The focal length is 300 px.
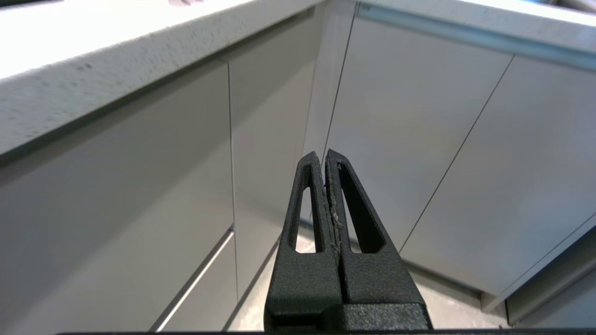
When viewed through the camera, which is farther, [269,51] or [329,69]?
[329,69]

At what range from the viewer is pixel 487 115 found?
2.113 feet

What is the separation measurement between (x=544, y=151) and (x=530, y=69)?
189mm

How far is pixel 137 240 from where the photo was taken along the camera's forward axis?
1.152 ft

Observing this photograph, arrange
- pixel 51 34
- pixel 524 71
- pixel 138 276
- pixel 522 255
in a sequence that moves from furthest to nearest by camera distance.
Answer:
pixel 522 255 → pixel 524 71 → pixel 138 276 → pixel 51 34

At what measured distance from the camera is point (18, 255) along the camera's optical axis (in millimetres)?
229

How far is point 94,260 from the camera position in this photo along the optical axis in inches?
11.88

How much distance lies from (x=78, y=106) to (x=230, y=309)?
73.1 centimetres

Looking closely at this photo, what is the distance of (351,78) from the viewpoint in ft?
2.367

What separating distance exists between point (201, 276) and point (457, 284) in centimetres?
91.0

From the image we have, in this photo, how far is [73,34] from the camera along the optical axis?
219mm

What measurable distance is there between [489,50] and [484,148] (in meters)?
0.221

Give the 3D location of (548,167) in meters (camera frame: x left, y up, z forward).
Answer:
(-0.552, 0.010, 0.652)

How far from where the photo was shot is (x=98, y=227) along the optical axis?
0.291 m

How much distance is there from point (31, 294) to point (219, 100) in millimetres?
275

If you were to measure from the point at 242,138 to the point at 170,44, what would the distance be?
248mm

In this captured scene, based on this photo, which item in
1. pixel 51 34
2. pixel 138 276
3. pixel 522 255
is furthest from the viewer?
pixel 522 255

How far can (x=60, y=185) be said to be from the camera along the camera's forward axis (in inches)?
9.47

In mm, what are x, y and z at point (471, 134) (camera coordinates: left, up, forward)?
(-398, 85, 681)

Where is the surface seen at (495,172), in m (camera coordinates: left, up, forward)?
(-0.471, -0.002, 0.708)

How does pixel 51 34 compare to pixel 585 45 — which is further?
pixel 585 45

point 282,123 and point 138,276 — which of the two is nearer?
point 138,276

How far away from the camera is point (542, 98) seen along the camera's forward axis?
1.919ft
